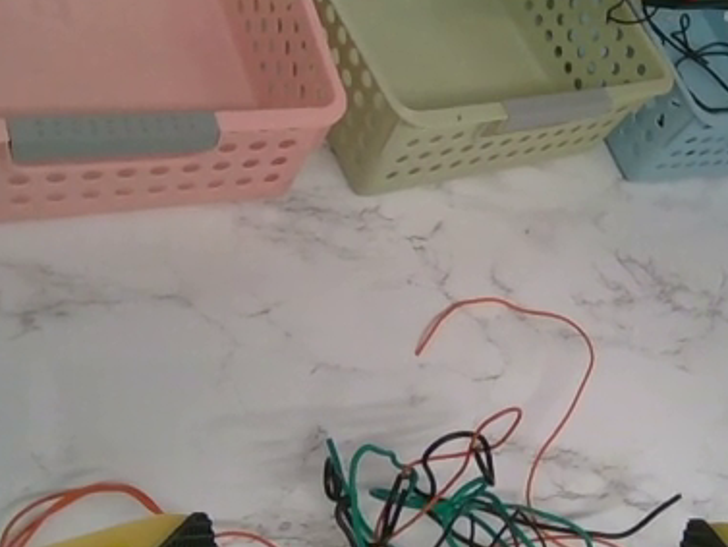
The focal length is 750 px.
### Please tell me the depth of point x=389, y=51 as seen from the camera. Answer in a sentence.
I'd say 0.510 m.

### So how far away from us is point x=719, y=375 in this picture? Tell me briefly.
Somewhere near 0.465 m.

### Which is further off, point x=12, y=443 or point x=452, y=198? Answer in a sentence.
I think point x=452, y=198.

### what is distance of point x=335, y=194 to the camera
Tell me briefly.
Estimated at 0.440 m.

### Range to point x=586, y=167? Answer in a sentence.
Point x=586, y=167 sits about 0.521 m away.

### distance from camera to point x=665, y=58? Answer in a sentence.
It's about 0.467 m away.

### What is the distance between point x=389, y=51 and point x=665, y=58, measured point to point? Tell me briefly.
About 0.178 m apart.

